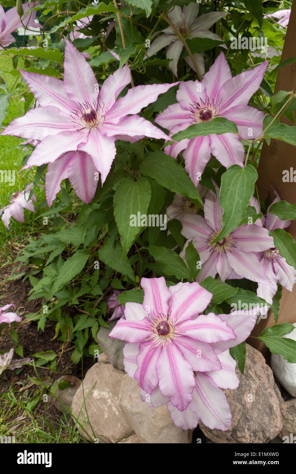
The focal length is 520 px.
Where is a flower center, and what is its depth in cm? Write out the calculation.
Location: (203, 110)
Edge pixels: (188, 115), (218, 106)
Apparent span = sqrt((218 - 188)^2 + (115 - 106)^2) = 31 px
Real span ≈ 3.1 cm
Depth = focal length * real span / apparent span = 520 * 3.1 / 31 = 52.0 cm
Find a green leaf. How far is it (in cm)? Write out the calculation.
Location: (131, 208)
Edge pixels: (122, 258), (140, 176)
Apparent span = sqrt((140 - 122)^2 + (258 - 176)^2) = 84 px
Real span ≈ 8.0 cm
Depth = focal length * real span / apparent span = 520 * 8.0 / 84 = 49.5 cm
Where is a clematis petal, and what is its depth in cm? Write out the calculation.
Location: (136, 100)
Edge pixels: (106, 117), (178, 82)
Apparent span = sqrt((178 - 106)^2 + (117 - 82)^2) = 80 px
Real span ≈ 7.2 cm
Depth = focal length * real span / apparent span = 520 * 7.2 / 80 = 46.8 cm
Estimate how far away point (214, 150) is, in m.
0.49
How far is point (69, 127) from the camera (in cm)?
48.0
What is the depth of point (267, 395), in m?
0.67
